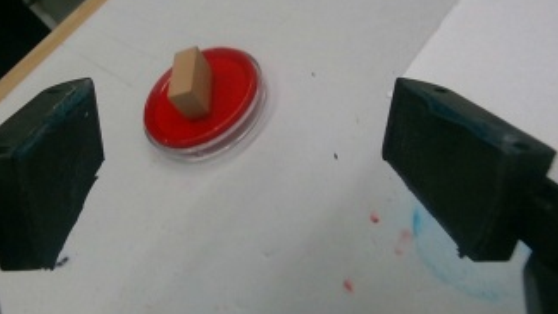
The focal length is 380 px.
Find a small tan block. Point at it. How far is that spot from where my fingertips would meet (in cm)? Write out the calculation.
Where the fingertips would meet: pixel (240, 108), depth ≈ 10.8 cm
Small tan block: pixel (192, 80), depth ≈ 20.0 cm
Forward = object depth − fingertip depth = 20.0 − 10.8 = 9.2 cm
Right of the fingertips ≈ -2.2 cm
Down from the fingertips ≈ -1.9 cm
Straight-line distance = √(forward² + right² + down²) = √(9.2² + (-2.2)² + (-1.9)²) = 9.6 cm
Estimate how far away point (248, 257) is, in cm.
16.9
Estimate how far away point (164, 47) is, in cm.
30.2
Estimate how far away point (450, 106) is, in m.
0.085
